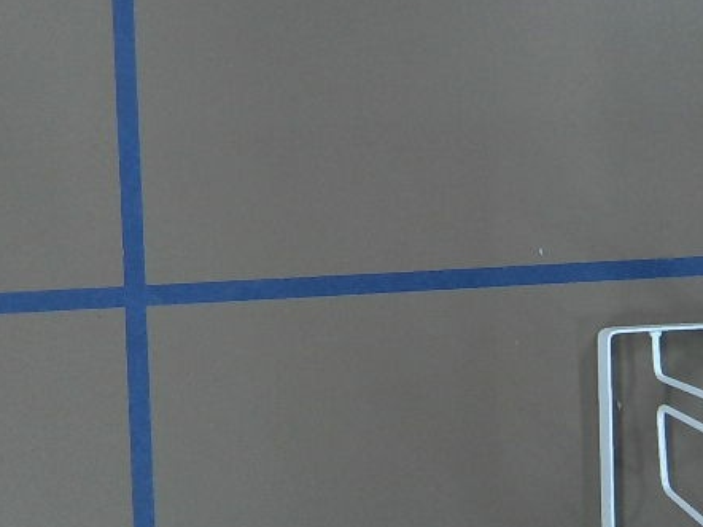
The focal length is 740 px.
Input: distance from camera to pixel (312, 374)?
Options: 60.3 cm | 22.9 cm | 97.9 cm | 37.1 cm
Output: 37.1 cm
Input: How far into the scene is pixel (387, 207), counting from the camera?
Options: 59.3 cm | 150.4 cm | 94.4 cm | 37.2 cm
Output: 37.2 cm
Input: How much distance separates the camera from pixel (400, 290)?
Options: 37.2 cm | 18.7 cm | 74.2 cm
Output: 37.2 cm
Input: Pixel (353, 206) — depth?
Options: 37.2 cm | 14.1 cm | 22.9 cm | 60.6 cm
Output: 37.2 cm
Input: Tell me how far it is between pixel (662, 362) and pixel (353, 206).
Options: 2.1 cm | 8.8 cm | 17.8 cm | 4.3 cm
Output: 17.8 cm
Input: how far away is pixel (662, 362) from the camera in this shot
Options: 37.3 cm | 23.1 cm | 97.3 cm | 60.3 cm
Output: 37.3 cm
